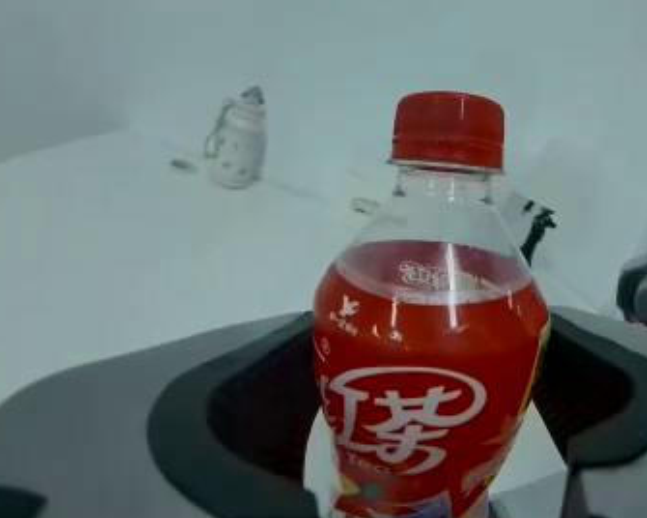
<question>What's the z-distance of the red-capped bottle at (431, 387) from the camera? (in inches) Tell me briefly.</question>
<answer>Seen from the camera, the red-capped bottle at (431, 387) lies at a depth of 2.5 in.</answer>
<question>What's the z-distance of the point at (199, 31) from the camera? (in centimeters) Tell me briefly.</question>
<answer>From where the picture was taken, the point at (199, 31) is about 51.9 cm away.</answer>
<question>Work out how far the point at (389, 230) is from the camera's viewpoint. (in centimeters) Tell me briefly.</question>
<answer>Along the camera's viewing axis, the point at (389, 230) is 7.4 cm out.</answer>
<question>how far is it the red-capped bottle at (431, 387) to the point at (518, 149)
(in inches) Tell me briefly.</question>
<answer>The estimated distance from the point at (518, 149) to the red-capped bottle at (431, 387) is 30.3 in.</answer>
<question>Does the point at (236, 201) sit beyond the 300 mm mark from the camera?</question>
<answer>Yes</answer>
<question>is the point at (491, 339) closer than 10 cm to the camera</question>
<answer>Yes</answer>
